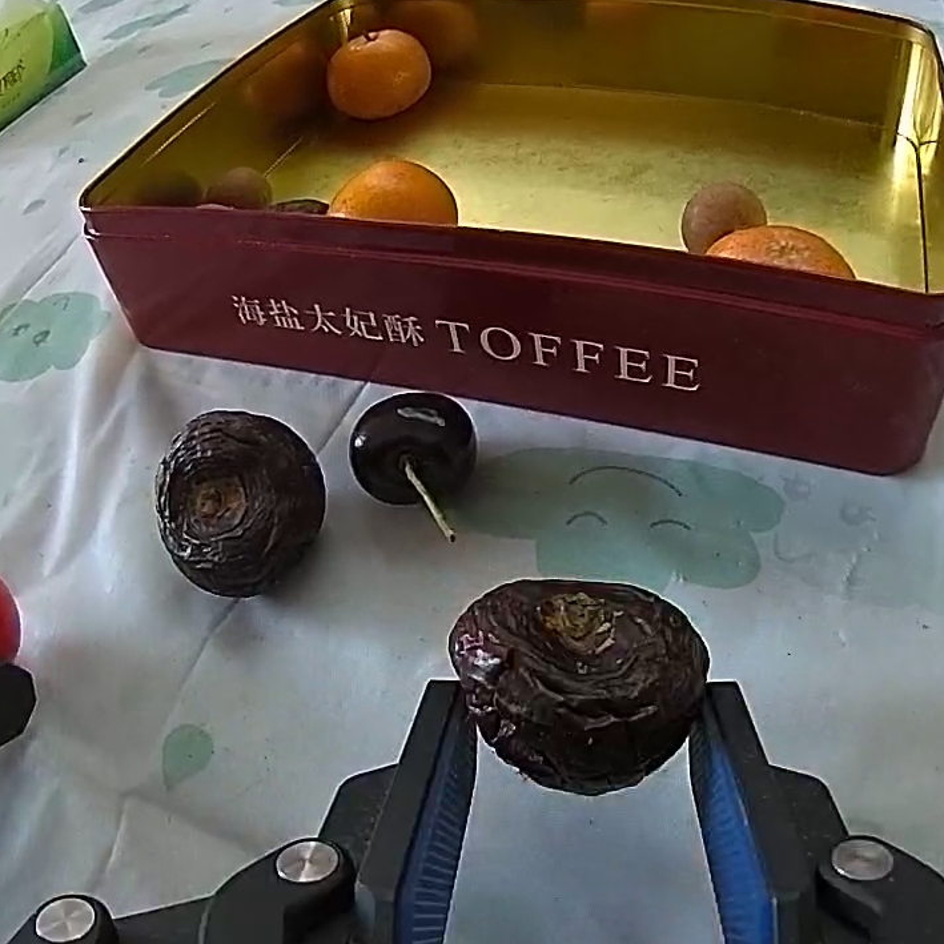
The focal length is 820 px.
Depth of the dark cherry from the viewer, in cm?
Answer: 16.9
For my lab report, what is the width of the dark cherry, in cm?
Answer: 2.8
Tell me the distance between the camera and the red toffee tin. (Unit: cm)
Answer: 17.8
